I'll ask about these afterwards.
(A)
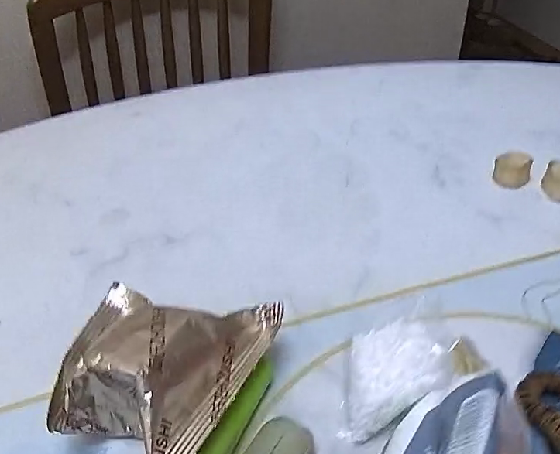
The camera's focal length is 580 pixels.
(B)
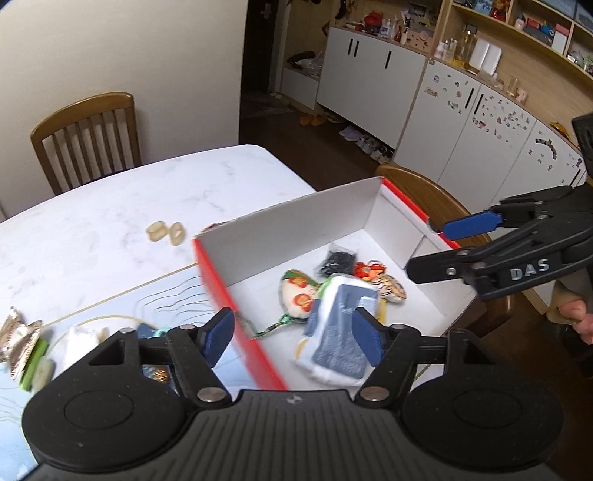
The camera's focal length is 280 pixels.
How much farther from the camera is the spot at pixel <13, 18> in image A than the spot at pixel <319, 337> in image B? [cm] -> 71.9 cm
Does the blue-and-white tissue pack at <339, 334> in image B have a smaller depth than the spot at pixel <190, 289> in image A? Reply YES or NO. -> YES
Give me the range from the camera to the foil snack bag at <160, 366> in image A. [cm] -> approximately 22.5 cm
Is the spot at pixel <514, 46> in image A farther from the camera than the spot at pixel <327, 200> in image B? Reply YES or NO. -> YES
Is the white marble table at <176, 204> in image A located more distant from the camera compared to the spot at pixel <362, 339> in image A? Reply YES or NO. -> YES
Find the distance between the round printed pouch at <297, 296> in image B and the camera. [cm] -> approximately 31.2 cm
